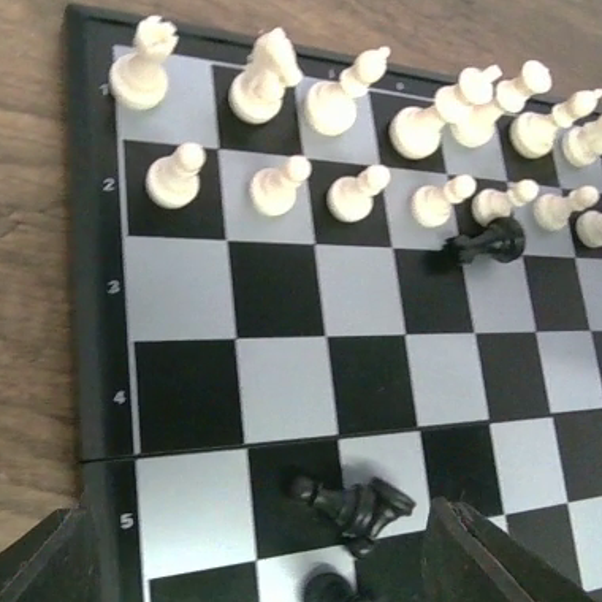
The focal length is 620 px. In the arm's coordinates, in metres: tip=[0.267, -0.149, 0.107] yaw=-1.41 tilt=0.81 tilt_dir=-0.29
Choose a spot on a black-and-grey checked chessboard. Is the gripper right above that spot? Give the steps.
Black-and-grey checked chessboard: at (255, 350)
Going straight down, the gripper lands at: (139, 520)
Offset right in the picture ≈ 0.034 m
Offset up in the picture ≈ 0.049 m
Picture right, in the arm's axes = (cos(yaw), sin(yaw)) = (cos(-1.41), sin(-1.41)) = (0.160, -0.987)
Picture up, in the arm's axes = (-sin(yaw), cos(yaw)) = (0.987, 0.160)
Move = offset right * picture right + offset up * picture up = 0.034 * (0.160, -0.987) + 0.049 * (0.987, 0.160) = (0.054, -0.026) m
New position = tip + move = (0.267, -0.149) + (0.054, -0.026) = (0.321, -0.175) m
Distance to move = sqrt(0.054^2 + (-0.026)^2) = 0.060 m
Lined up (within 0.02 m)? 0.060 >= 0.02, so no
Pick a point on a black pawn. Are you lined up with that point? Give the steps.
Black pawn: at (501, 240)
Going straight down, the gripper lands at: (139, 520)
Offset right in the picture ≈ 0.127 m
Offset up in the picture ≈ 0.095 m
Picture right, in the arm's axes = (cos(yaw), sin(yaw)) = (cos(-1.41), sin(-1.41)) = (0.160, -0.987)
Picture up, in the arm's axes = (-sin(yaw), cos(yaw)) = (0.987, 0.160)
Move = offset right * picture right + offset up * picture up = 0.127 * (0.160, -0.987) + 0.095 * (0.987, 0.160) = (0.114, -0.110) m
New position = tip + move = (0.267, -0.149) + (0.114, -0.110) = (0.381, -0.259) m
Distance to move = sqrt(0.114^2 + (-0.110)^2) = 0.158 m
Lined up (within 0.02 m)? 0.158 >= 0.02, so no
